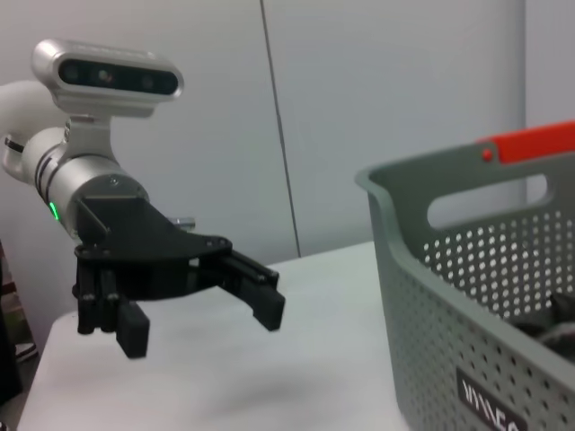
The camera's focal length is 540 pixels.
**Under 60cm from the camera, the bin label located at <490, 399>? Yes or no?**
yes

**Check if the spot at <233, 334> is closer to camera than the spot at <340, 151>. Yes or no?**
yes

**I want to know how far the spot at <234, 114> is from the camera. Give it in centimetres. Round it.**
73cm

**Between the spot at <245, 365> and the spot at <348, 173>, which is nearer the lens?**
the spot at <245, 365>

**Looking at this photo, what's the depth of the spot at <410, 145> (centimetres)? Round it.**
79cm

**The spot at <52, 261> is how far from the camera (centimetres)? Round it.**
76cm

**So how far is the spot at <340, 151> from the bin label located at <490, 399> (centimetres)? Round it.**
54cm

